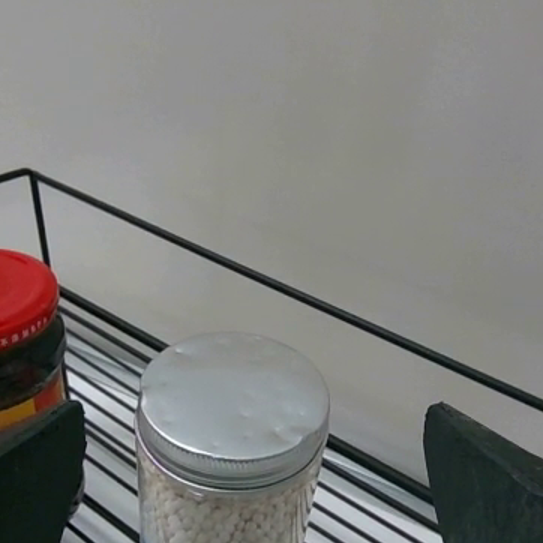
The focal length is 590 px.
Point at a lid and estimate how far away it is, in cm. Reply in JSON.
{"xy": [233, 408], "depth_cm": 17.0}
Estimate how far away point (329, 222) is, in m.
0.42
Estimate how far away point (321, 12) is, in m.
0.35
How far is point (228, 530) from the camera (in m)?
0.17
